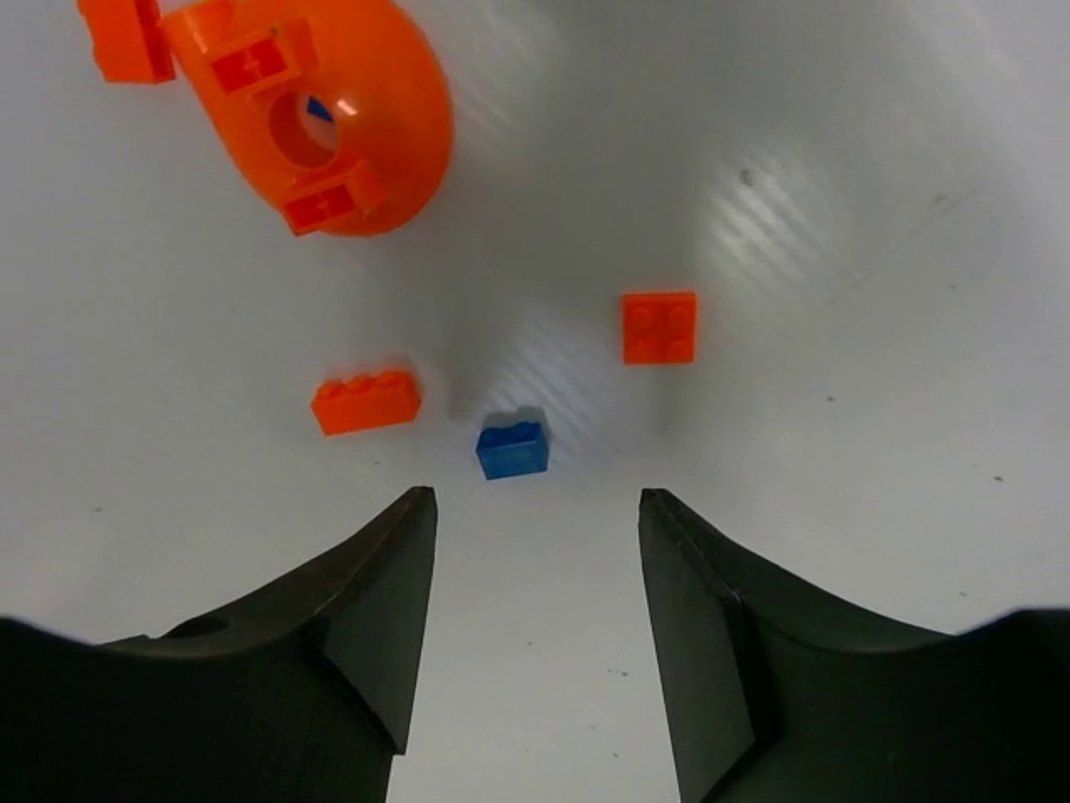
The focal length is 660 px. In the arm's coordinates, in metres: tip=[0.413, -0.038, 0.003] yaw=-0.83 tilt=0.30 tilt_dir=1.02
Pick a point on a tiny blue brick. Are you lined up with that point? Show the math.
Tiny blue brick: at (514, 450)
Going straight down, the gripper lands at: (540, 465)
Error right in the image ≈ -0.007 m
Error up in the image ≈ 0.005 m
Image right, in the arm's axes = (cos(yaw), sin(yaw)) = (cos(-0.83), sin(-0.83)) = (0.675, -0.738)
Image up, in the arm's axes = (-sin(yaw), cos(yaw)) = (0.738, 0.675)
Move = error right × image right + error up × image up = -0.007 × (0.675, -0.738) + 0.005 × (0.738, 0.675) = (-0.001, 0.009) m
New position = tip + move = (0.413, -0.038) + (-0.001, 0.009) = (0.412, -0.029) m
Length of the move = √((-0.001)² + 0.009²) = 0.009 m
Lined up (within 0.02 m)? 0.009 < 0.02, so yes
